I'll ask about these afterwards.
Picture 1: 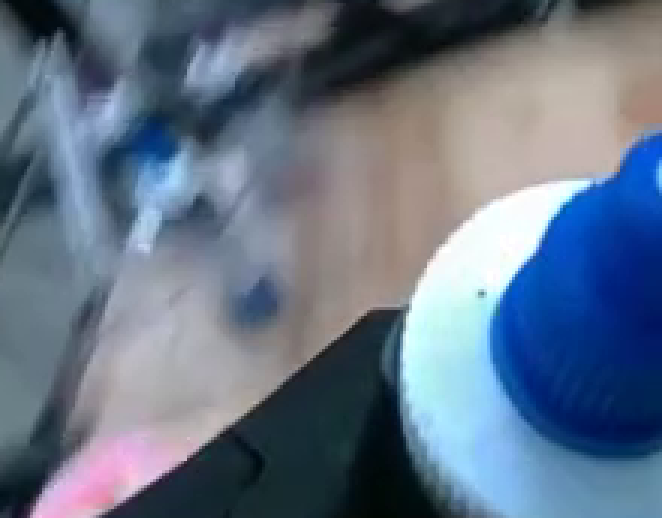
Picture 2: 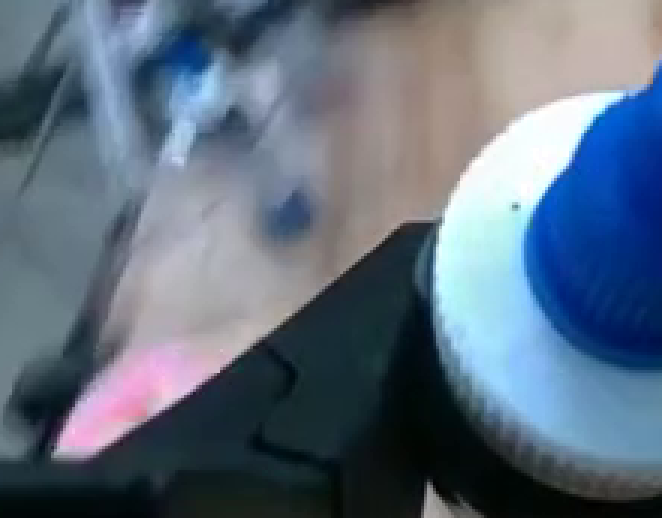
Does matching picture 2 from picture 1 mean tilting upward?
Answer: no
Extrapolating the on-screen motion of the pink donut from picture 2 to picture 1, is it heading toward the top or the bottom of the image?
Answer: the bottom
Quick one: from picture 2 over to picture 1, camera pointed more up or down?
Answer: up
